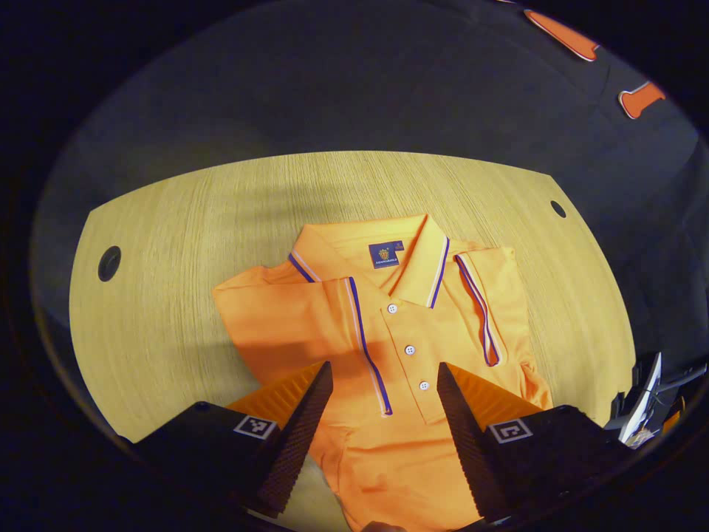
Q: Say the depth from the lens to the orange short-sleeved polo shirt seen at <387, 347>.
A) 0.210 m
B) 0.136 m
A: A
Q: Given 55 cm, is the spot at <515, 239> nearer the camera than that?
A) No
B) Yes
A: B
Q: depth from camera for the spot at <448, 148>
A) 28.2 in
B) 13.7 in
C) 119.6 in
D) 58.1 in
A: B
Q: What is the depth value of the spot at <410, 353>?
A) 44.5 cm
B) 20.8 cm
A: B
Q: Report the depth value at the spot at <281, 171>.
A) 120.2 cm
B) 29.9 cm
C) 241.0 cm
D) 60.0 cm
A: B
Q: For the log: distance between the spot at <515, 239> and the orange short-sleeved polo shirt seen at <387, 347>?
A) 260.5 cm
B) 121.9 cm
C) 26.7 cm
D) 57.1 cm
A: C
